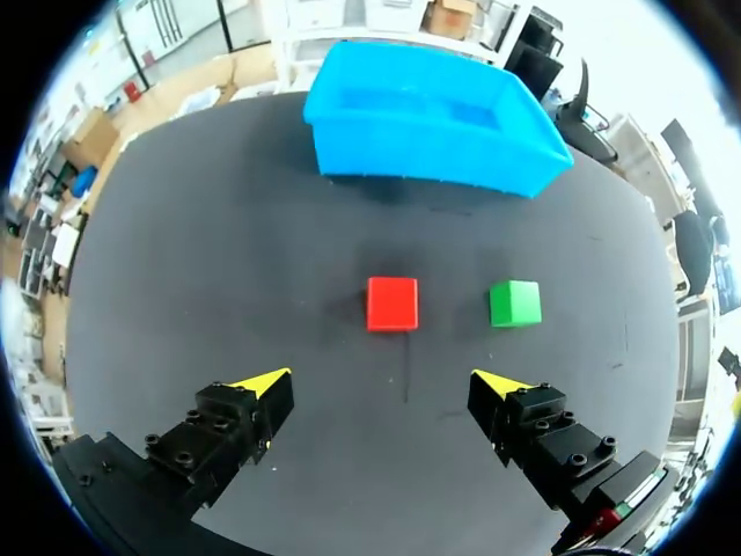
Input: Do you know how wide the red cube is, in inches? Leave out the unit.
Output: 1.2
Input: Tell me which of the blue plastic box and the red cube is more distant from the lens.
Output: blue plastic box
